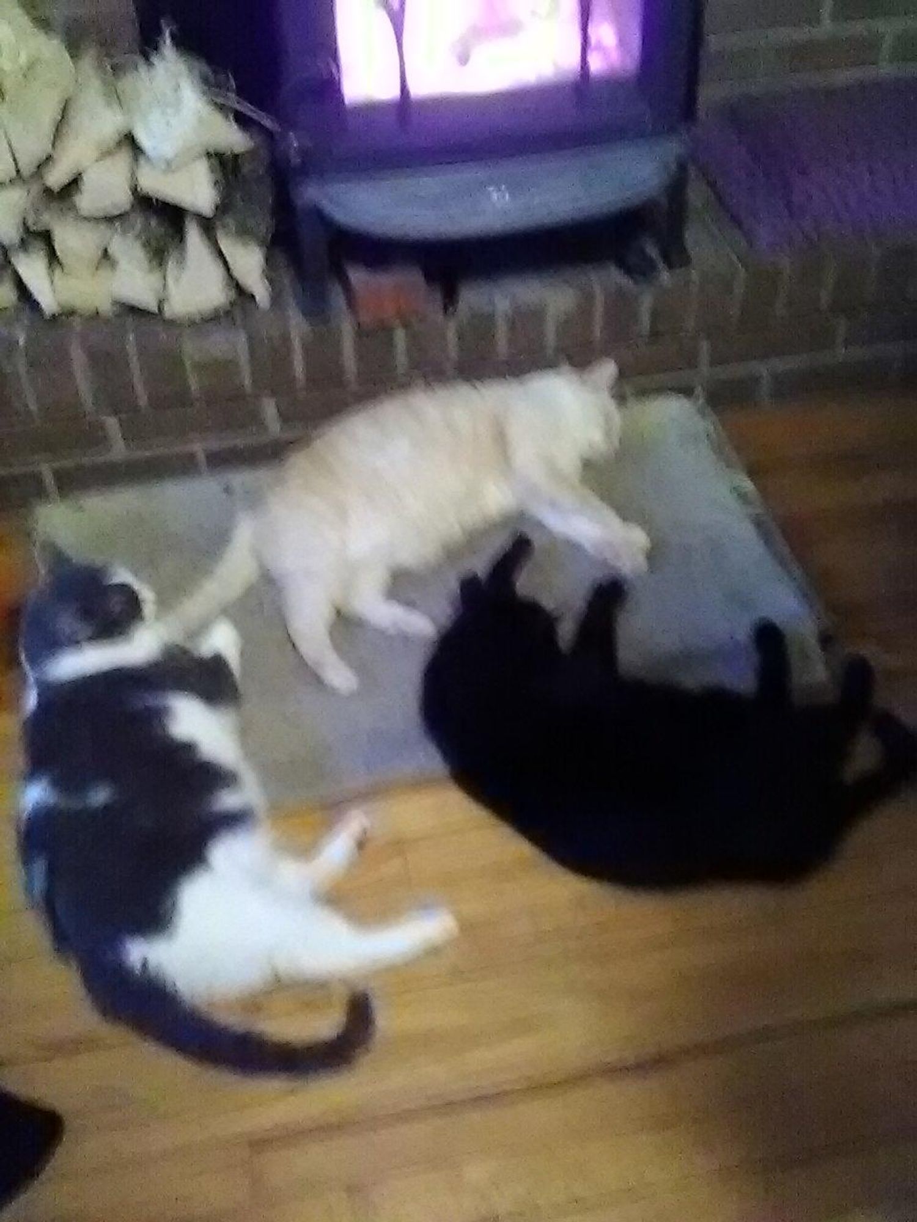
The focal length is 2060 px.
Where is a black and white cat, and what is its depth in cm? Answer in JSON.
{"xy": [173, 832], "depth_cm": 213.7}
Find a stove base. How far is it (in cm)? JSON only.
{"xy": [489, 201], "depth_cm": 256.8}
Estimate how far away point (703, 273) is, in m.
2.72
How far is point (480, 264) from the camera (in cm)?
275.3
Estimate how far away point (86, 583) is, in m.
2.28
